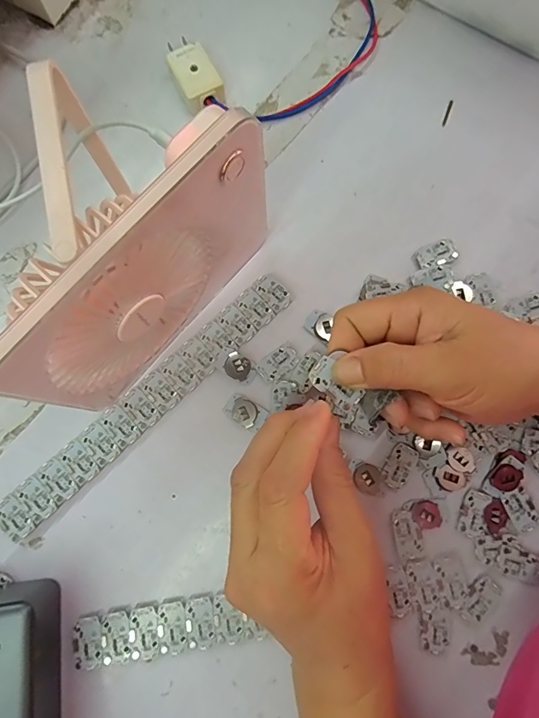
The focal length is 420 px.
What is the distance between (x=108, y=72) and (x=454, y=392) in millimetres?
378

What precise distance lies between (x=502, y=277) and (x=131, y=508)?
315 mm

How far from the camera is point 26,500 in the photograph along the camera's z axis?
0.284 metres

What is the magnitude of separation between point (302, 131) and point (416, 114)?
9.5 cm

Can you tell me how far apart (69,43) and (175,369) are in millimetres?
305

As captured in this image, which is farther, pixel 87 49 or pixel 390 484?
pixel 87 49

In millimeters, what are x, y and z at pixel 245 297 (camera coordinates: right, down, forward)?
(-18, -45, 310)

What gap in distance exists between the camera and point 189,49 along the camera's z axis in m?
0.335

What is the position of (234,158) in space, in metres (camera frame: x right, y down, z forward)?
(-0.017, -0.100, 0.208)

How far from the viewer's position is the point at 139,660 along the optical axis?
0.871 ft

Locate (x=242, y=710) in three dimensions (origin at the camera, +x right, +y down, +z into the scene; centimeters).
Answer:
(-1.7, 22.1, 26.4)

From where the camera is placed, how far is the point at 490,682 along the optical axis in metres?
0.266

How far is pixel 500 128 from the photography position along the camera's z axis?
1.129ft

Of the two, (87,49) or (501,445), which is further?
(87,49)

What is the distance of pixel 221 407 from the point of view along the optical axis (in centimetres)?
29.8

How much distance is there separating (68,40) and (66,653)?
0.477 m

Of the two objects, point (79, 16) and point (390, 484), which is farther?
point (79, 16)

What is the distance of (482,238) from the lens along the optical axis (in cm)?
31.9

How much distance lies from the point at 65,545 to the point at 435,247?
1.107 ft

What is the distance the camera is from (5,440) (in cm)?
30.0

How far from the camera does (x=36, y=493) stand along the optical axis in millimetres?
285
